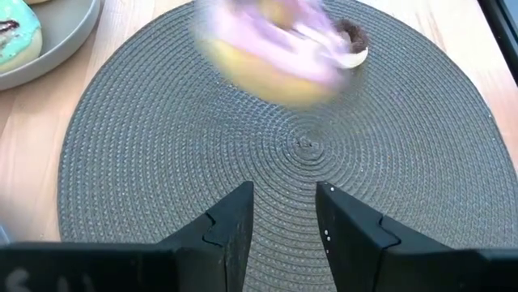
### Moving the grey plate at [67, 16] the least distance sideways to touch a side border, which border, left or right, would it touch?
left

### If you push the grey plate at [67, 16] toward the centre of the photo, on which side of it are you, left or right?
left

### If you cut the photo in half but wanted to keep the donut at [20, 27], which half would you keep, right or left?
left

